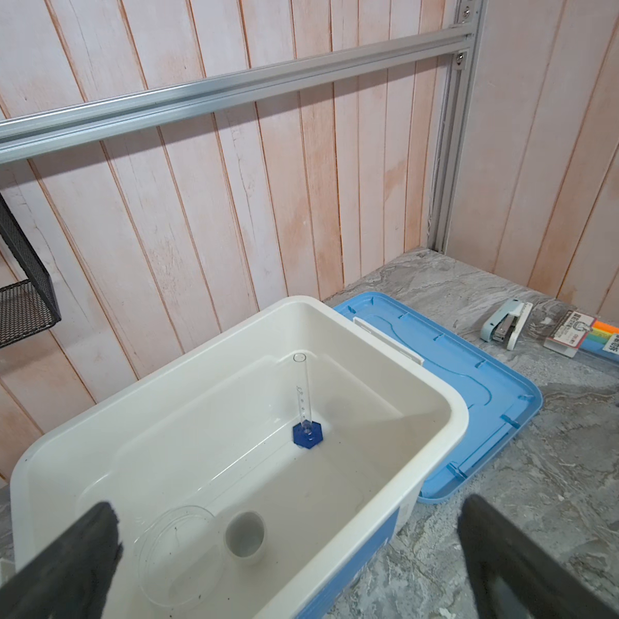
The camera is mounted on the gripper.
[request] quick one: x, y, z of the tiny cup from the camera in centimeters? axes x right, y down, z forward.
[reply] [-4.2, 21.1, 36.1]
